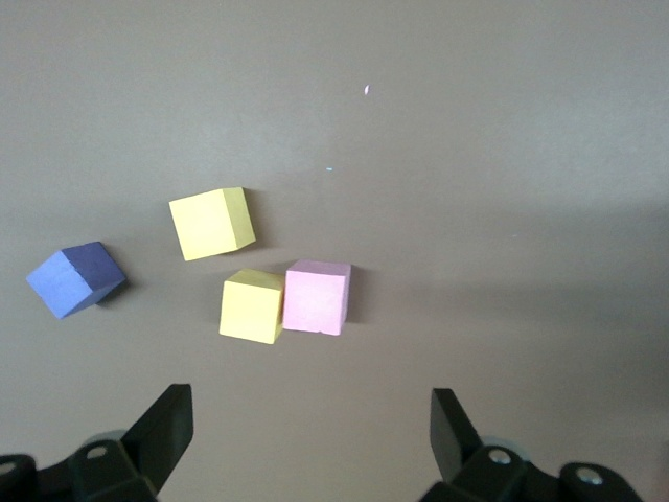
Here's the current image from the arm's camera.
Prompt: Pretend the robot grabs the yellow cube at (212, 220) and brings it to the pink cube at (317, 284). Does the gripper carry it left or right in the frame? Format: JSON
Response: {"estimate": "right"}

Prompt: left or right: which way does the pink cube at (317, 284) go to reach the blue block at (79, 274)? Format: JSON
Response: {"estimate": "left"}

Prompt: Would a 30in advance of the gripper push its fingertips past the spot where they're even with the yellow cube at (212, 220)? Format: JSON
Response: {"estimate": true}

